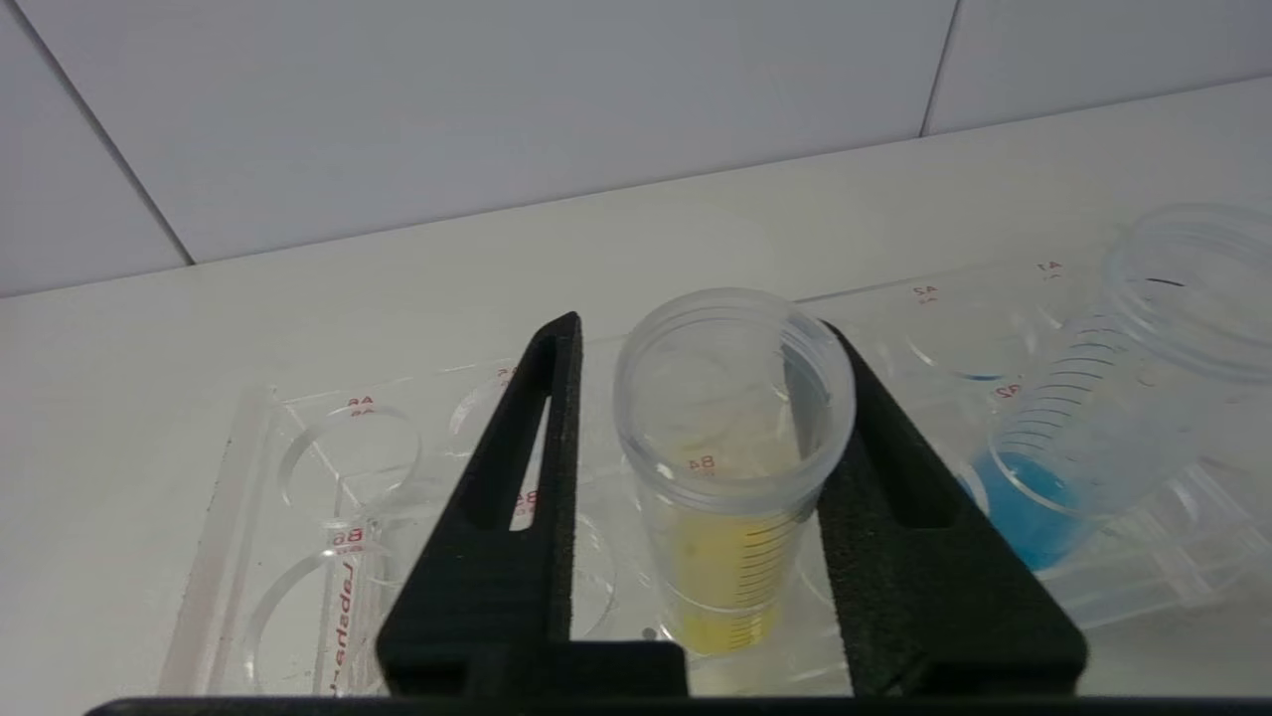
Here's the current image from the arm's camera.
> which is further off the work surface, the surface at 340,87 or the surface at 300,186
the surface at 340,87
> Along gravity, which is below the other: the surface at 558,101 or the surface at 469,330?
the surface at 469,330
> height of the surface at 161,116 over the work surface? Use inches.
3.0 in
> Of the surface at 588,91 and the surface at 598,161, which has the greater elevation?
the surface at 588,91
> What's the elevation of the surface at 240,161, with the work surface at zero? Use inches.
2.0 in
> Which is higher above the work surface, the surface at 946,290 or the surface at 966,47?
the surface at 966,47
